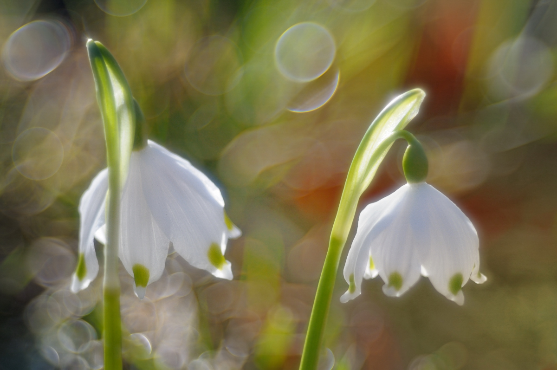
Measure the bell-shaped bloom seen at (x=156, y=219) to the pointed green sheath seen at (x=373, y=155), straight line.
~0.035 m
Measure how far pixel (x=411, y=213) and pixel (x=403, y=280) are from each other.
~0.010 m
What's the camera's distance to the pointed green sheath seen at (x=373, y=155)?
~0.085 m
